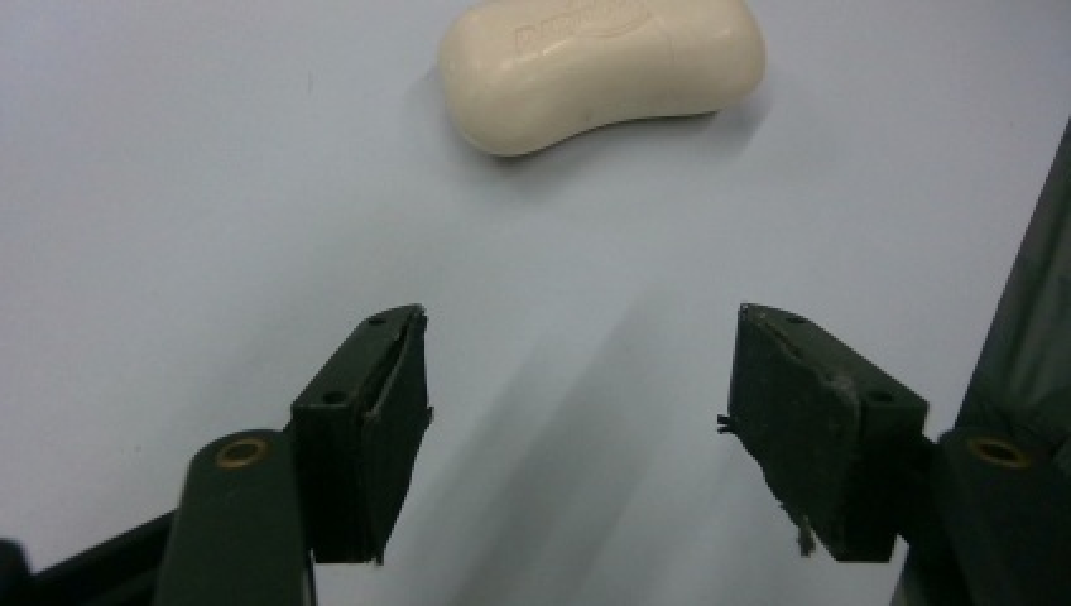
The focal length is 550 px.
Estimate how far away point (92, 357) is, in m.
0.142
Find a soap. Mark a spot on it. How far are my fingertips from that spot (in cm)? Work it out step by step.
Where the fingertips would meet: at (582, 339), depth ~ 11.4 cm
Soap: at (559, 69), depth ~ 14.2 cm
Ahead = object depth - fingertip depth = 14.2 - 11.4 = 2.8 cm
Right of the fingertips ~ -0.3 cm
Down from the fingertips ~ -6.8 cm
Total distance = sqrt(ahead**2 + right**2 + down**2) = sqrt(2.8**2 + (-0.3)**2 + (-6.8)**2) = 7.4 cm
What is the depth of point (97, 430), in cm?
13.4
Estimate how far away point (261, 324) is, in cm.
14.5
